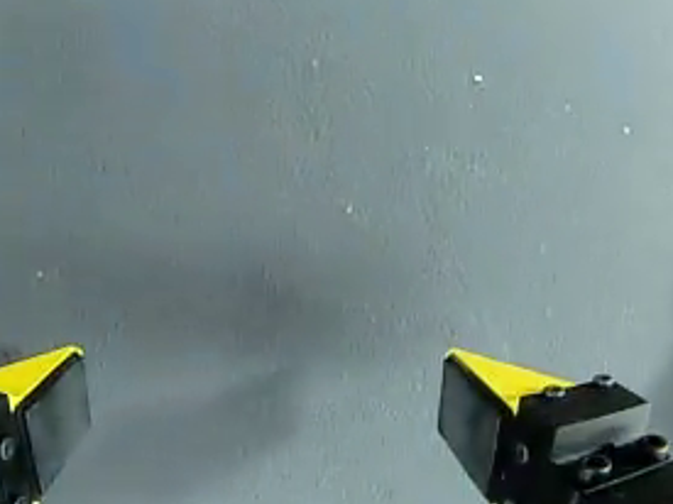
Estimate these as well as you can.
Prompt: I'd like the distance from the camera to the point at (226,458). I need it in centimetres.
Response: 14.0 cm

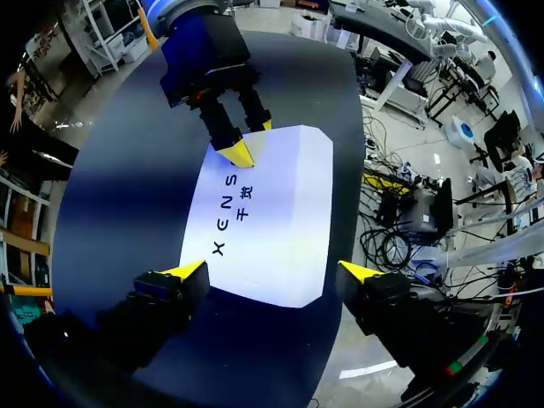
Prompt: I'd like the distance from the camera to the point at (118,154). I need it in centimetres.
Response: 28.5 cm

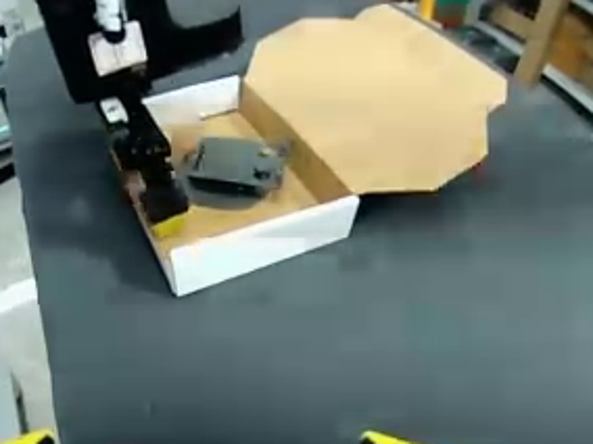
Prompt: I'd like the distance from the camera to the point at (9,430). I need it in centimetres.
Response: 74.3 cm

